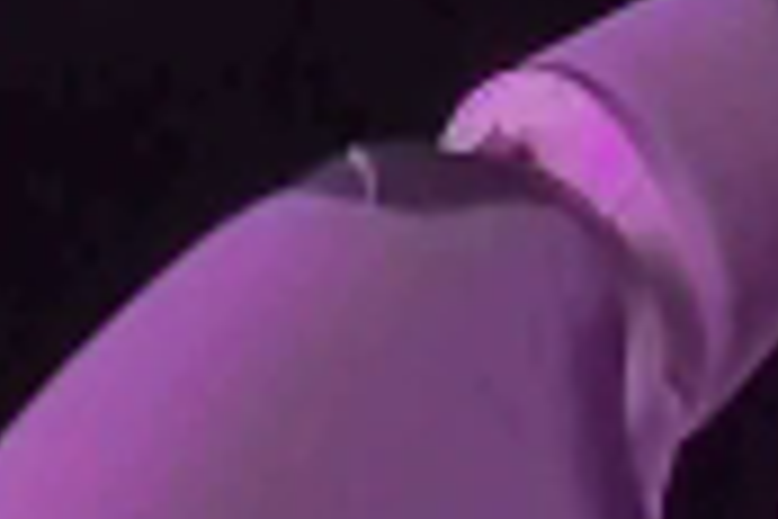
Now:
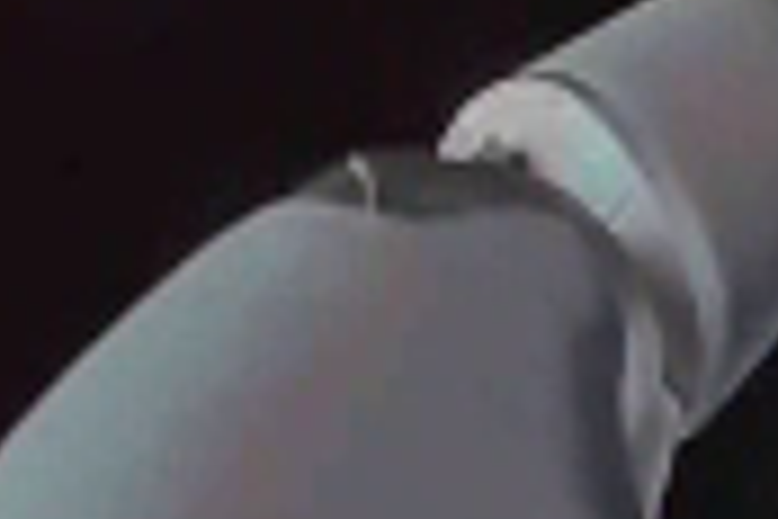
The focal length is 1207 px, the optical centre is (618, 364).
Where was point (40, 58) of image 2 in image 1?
[39, 61]
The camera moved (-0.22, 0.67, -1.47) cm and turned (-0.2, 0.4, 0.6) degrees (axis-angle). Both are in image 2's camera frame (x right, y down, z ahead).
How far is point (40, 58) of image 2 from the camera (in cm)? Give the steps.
Match in image 1: (39, 61)
Lens distortion: too large to triangulate
Depth by eye ≈ 79.0 cm
